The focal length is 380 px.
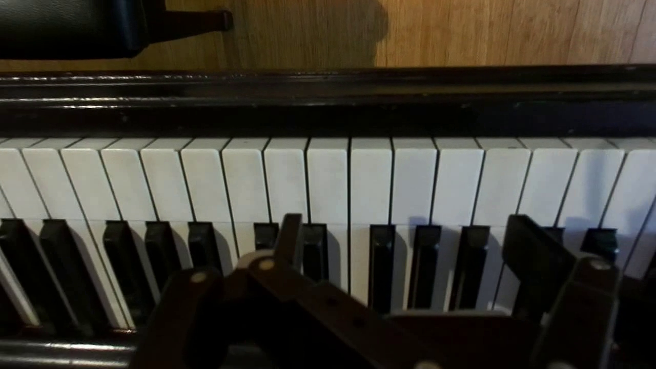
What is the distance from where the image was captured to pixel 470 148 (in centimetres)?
19.8

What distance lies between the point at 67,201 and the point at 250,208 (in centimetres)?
11.3

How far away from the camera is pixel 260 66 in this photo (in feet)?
3.000

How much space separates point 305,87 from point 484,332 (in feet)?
0.599

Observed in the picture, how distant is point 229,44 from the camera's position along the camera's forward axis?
89.8 cm

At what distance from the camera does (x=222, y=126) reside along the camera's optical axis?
223 mm

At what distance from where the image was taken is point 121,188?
0.222m

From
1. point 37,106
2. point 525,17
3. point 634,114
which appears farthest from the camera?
point 525,17

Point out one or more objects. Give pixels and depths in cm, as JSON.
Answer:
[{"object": "keys", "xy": [328, 185], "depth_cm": 21.2}]

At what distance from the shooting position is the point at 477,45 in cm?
85.9

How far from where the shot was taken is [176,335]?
0.279ft

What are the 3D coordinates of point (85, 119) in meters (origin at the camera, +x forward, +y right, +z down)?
(0.226, -0.147, -0.040)

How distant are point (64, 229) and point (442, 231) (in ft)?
0.764

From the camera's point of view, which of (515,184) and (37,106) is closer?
(515,184)

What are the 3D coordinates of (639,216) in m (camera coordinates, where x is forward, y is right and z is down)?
(0.206, 0.170, 0.017)

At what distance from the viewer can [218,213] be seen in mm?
226

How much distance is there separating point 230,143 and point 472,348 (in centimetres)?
17.0

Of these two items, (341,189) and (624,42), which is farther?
(624,42)
